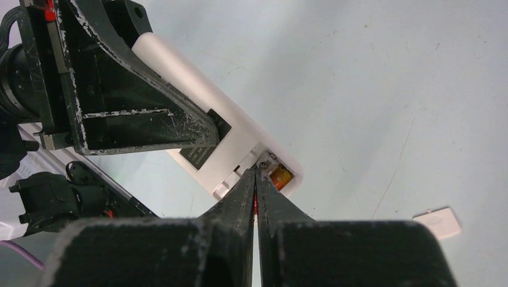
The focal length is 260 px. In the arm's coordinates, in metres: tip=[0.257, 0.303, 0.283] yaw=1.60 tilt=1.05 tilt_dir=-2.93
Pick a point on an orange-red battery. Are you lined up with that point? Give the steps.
Orange-red battery: at (281, 176)
Spot straight below the gripper: (308, 178)
Error right in the image ≈ 0.014 m (measured in the arm's xy plane; from this camera angle, the point appears left of the landing spot)
Error up in the image ≈ -0.001 m
Image right, in the arm's axes = (cos(yaw), sin(yaw)) = (cos(1.60), sin(1.60)) = (-0.029, 1.000)
Image up, in the arm's axes = (-sin(yaw), cos(yaw)) = (-1.000, -0.029)
Move = error right * image right + error up * image up = 0.014 * (-0.029, 1.000) + (-0.001) * (-1.000, -0.029) = (0.001, 0.014) m
Target = tip + move = (0.257, 0.303) + (0.001, 0.014) = (0.258, 0.317) m
Length of the move = sqrt(0.001^2 + 0.014^2) = 0.014 m
Lined up (within 0.02 m)? 0.014 < 0.02, so yes
